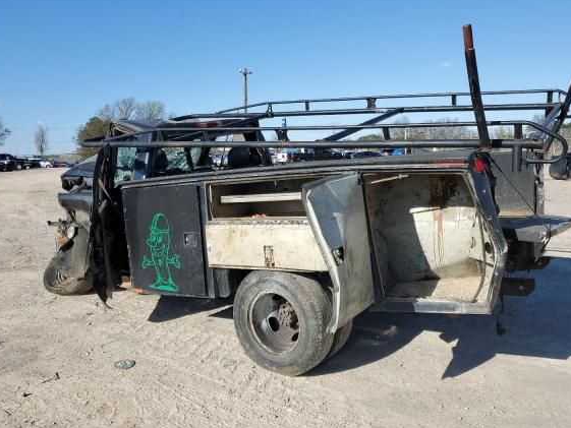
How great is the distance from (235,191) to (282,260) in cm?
124

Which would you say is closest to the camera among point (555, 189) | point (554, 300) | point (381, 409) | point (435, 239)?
point (381, 409)

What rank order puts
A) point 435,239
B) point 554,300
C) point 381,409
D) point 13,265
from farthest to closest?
point 13,265
point 554,300
point 435,239
point 381,409

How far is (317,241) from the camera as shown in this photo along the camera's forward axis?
3.68 m

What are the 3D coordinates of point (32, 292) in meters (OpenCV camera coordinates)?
(-3.13, 0.97, 6.72)

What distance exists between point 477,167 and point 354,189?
885mm

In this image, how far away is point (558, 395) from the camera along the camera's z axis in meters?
3.71

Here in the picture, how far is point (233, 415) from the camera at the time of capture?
3598 mm

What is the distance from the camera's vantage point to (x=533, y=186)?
564 centimetres

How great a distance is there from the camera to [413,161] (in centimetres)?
375

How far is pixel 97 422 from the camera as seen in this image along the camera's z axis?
139 inches

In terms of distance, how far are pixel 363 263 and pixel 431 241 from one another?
3.04 feet

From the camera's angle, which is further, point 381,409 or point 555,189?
point 555,189

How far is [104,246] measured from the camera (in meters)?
5.26

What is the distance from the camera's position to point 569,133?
2851 centimetres

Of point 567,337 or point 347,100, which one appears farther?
point 347,100

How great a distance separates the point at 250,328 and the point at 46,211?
40.8 feet

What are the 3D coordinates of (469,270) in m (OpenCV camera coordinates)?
(1.58, 0.49, 4.58)

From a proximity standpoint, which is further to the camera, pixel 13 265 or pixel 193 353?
pixel 13 265

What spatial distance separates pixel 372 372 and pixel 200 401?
1.35 metres

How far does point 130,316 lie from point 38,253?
13.7ft

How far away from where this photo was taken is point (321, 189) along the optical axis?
3636mm

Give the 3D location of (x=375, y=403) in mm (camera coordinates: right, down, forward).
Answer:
(621, 1313, 3703)
